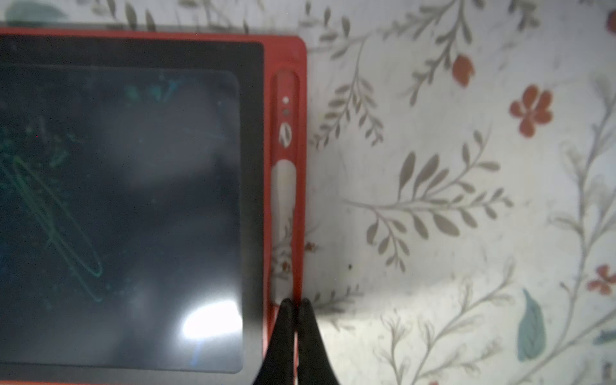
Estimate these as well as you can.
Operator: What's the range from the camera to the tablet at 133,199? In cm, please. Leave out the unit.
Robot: 8.5
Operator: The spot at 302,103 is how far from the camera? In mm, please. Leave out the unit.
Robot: 80
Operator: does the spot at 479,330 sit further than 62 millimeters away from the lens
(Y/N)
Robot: Y.
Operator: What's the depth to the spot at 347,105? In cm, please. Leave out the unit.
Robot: 8.3
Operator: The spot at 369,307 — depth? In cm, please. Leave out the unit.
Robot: 9.8
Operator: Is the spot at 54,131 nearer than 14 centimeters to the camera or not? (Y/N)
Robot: Y.
